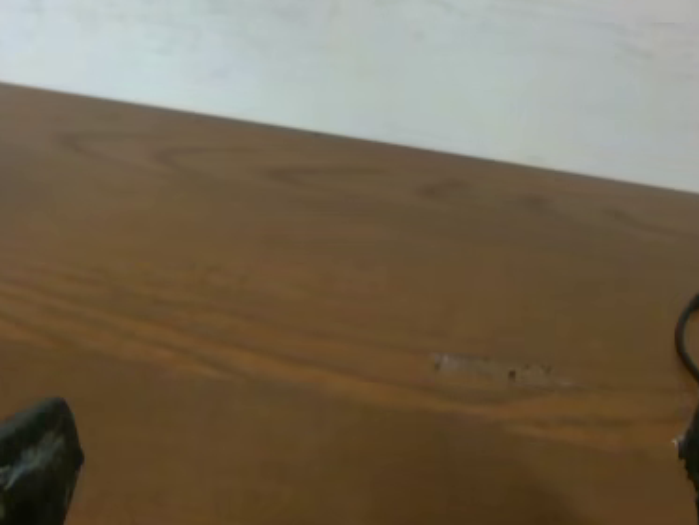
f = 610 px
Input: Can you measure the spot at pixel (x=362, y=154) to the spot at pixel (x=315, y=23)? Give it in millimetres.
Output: Approximately 133 mm.
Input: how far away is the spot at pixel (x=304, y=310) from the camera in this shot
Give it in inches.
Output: Approximately 15 in.
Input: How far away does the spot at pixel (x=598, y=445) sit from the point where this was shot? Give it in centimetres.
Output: Approximately 31 cm.
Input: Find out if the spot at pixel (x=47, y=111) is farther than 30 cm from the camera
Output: Yes.
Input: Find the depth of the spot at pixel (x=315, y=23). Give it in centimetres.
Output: Approximately 57 cm.
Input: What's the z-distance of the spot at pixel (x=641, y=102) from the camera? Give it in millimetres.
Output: Approximately 559 mm.
